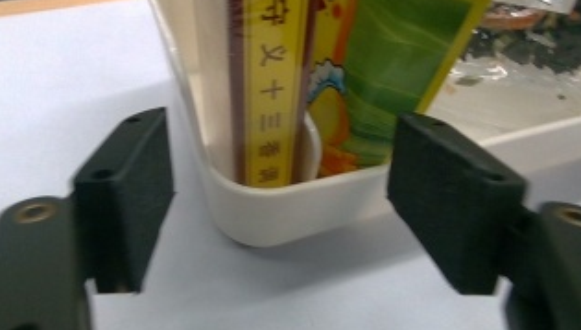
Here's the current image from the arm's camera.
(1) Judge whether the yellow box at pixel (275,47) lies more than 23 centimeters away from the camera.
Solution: No.
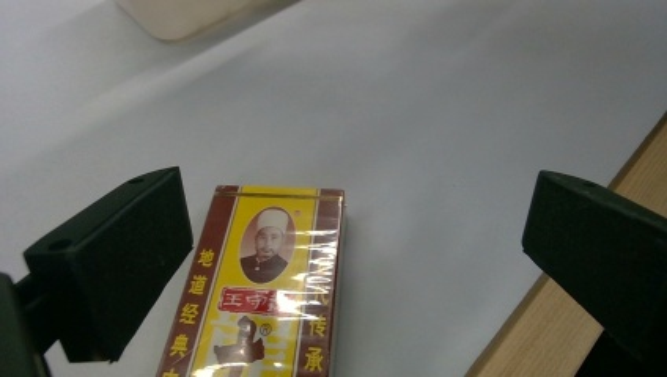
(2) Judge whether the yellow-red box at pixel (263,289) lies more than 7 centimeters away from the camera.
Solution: Yes.
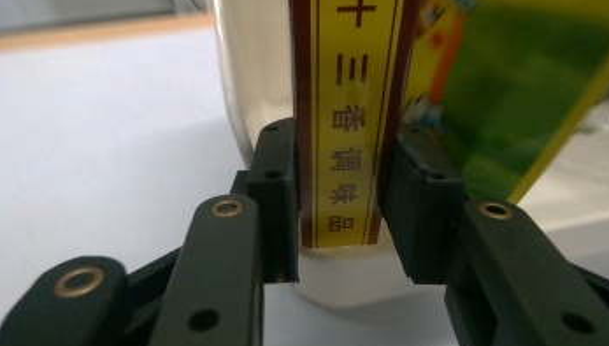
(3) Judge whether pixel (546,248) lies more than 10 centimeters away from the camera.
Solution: No.
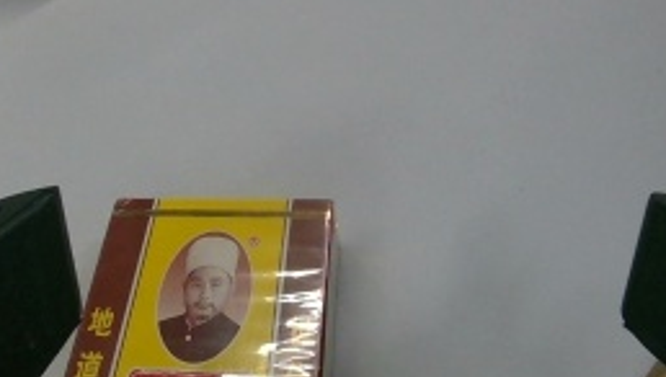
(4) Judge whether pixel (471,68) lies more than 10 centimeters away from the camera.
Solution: Yes.
